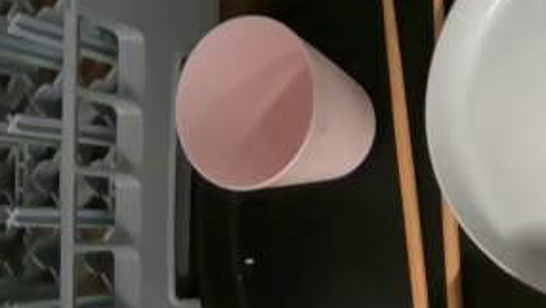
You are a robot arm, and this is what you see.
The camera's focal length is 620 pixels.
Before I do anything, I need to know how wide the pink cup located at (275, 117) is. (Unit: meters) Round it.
0.09 meters
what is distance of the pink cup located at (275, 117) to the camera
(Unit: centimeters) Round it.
30 centimeters
